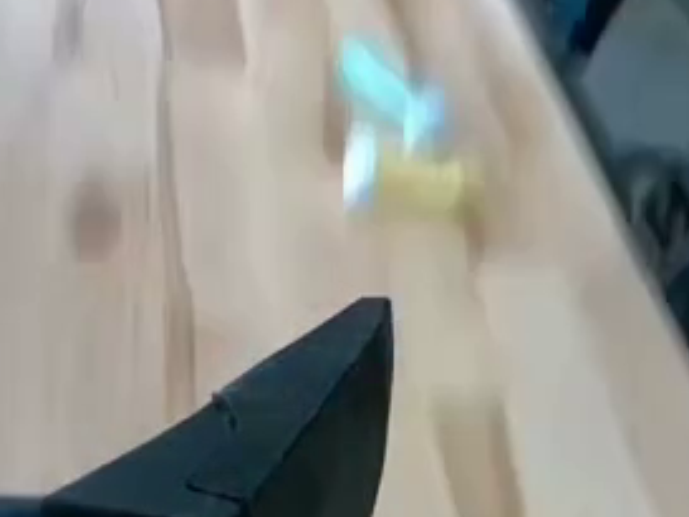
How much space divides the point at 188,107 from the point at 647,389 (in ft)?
0.803

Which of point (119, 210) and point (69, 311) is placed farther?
point (119, 210)

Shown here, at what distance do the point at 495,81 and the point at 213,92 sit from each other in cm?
16.4

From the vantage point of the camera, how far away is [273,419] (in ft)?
0.242

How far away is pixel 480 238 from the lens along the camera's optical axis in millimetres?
382

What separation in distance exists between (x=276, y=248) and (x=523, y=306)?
11.1 cm

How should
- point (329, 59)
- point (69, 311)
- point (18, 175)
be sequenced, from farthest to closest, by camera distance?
point (329, 59), point (18, 175), point (69, 311)

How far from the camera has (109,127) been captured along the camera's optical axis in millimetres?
373

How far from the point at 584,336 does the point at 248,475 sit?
315mm

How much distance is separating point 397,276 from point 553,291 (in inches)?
2.96

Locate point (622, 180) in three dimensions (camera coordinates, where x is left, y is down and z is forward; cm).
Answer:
(-15.3, -4.3, 43.1)

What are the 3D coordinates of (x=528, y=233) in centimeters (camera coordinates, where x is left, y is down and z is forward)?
(-9.1, -1.2, 39.2)

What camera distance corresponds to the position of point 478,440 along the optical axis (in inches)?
12.37

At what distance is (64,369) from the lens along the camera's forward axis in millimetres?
299

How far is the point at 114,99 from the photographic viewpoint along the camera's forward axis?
384 mm

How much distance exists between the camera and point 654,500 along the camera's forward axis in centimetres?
31.3

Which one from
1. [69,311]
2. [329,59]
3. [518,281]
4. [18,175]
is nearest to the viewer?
[69,311]

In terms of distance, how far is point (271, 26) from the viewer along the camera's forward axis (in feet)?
1.464

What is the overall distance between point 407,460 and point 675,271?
16.4cm

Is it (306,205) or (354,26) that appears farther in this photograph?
(354,26)

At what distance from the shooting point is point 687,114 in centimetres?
201.9

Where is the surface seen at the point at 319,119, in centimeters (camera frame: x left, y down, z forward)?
(1.1, -6.9, 40.7)

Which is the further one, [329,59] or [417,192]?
[329,59]
